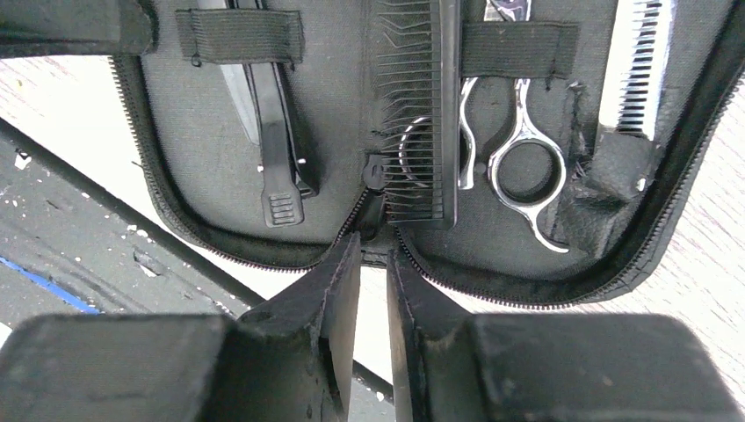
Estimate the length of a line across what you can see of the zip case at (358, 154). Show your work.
Actual size ≈ 18.9 cm
Opposite edges: (141, 154), (704, 154)
Size in pixels = 704 − 141 = 563 px
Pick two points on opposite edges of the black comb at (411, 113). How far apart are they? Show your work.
Actual size ≈ 2.5 cm
Opposite edges: (385, 113), (458, 114)
Size in pixels = √((458 − 385)² + (114 − 113)²) = 73 px
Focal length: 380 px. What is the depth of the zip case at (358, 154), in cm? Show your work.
Depth = focal length × actual size ÷ size in pixels = 380 × 18.9 ÷ 563 = 12.8 cm
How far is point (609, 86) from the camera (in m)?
0.11
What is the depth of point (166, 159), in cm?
15.1
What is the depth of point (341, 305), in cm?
11.7
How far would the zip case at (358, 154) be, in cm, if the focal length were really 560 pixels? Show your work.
Depth = focal length × actual size ÷ size in pixels = 560 × 18.9 ÷ 563 = 18.8 cm
